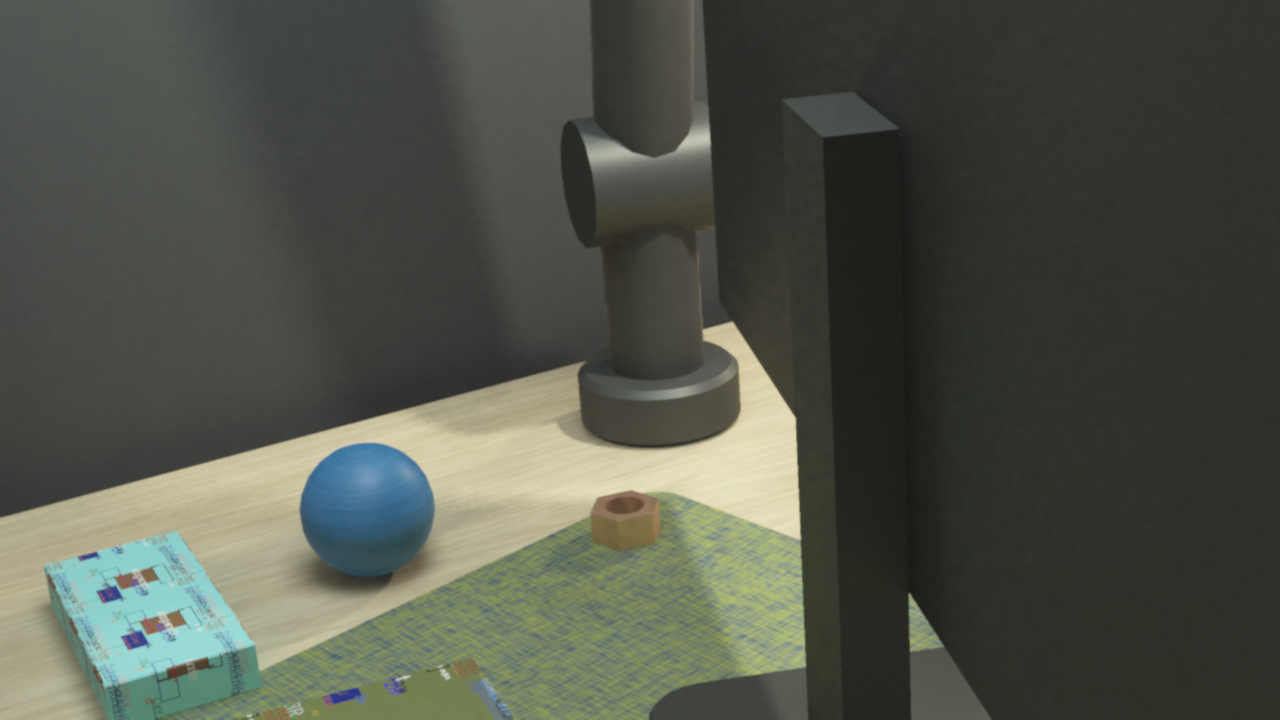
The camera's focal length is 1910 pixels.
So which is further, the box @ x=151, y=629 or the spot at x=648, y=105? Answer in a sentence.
Comparing how far the box @ x=151, y=629 and the spot at x=648, y=105 are from the camera, the farther is the spot at x=648, y=105.
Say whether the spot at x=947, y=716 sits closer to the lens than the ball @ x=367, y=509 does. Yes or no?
yes
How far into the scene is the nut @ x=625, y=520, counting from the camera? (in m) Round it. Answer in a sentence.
The nut @ x=625, y=520 lies at roughly 0.96 m from the camera.
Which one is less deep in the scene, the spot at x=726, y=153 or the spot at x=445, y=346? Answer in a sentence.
From the camera's viewpoint, the closer of the spot at x=726, y=153 and the spot at x=445, y=346 is the spot at x=726, y=153.
